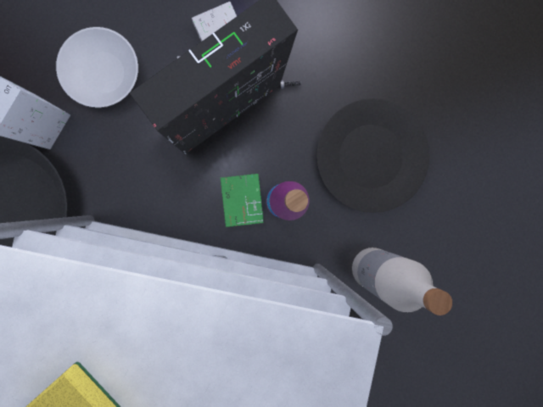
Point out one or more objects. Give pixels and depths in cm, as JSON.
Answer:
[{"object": "bottle", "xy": [290, 200], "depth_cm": 63.7}, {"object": "bowl", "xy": [97, 67], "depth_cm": 84.3}, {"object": "box", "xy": [242, 200], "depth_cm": 83.7}]

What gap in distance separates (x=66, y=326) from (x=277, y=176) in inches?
19.44

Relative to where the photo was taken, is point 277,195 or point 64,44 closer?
point 277,195

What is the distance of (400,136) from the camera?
87.5cm

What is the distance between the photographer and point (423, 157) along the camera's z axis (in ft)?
2.843

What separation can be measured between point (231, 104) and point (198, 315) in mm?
375

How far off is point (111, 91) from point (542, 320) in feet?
2.951

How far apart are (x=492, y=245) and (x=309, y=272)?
1.150ft

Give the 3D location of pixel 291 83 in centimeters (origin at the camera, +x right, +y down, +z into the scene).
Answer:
(3.6, -21.6, 85.7)

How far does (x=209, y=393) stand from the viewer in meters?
0.457

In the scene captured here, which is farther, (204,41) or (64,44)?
(64,44)

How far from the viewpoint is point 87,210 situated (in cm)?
84.7

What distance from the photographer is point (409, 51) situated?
2.893ft

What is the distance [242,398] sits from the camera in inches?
18.06

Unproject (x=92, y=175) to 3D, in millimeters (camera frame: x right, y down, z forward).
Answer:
(-319, -49, 847)

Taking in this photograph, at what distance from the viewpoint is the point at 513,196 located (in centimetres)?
89.5

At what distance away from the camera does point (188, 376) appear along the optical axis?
0.455m
